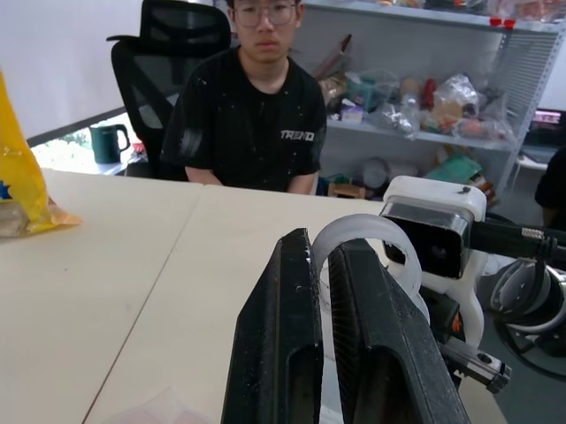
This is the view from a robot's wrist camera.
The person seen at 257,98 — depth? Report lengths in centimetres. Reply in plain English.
The camera is 91.7 cm from the person seen at 257,98.
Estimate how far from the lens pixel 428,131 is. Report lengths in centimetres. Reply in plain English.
It's roughly 149.6 cm from the lens.
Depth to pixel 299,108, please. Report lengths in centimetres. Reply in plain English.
Close to 96.2 cm.
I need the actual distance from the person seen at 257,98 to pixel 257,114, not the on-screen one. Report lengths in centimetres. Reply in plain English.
Estimated: 4.1 cm.
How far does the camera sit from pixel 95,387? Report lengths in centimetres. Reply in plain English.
Roughly 30.3 cm.
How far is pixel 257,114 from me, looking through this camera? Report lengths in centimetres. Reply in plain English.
It's 92.9 cm away.
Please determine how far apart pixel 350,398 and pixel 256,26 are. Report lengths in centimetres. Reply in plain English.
~88.4 cm
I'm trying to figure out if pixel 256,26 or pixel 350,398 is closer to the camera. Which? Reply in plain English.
Pixel 350,398 sits closer.
